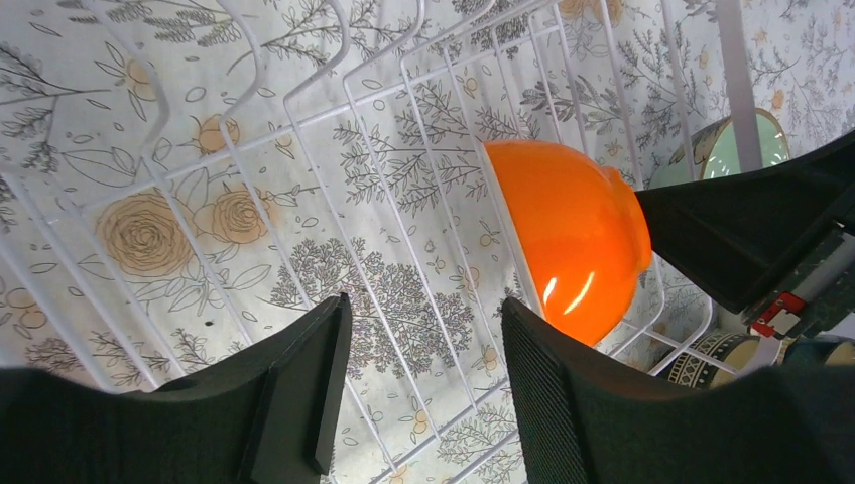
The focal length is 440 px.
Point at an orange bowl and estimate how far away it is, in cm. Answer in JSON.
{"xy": [574, 209], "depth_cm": 18.9}
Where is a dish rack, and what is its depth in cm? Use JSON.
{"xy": [399, 54], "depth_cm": 23.9}
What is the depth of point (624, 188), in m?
0.204
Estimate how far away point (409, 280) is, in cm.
26.1
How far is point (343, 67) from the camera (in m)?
0.226
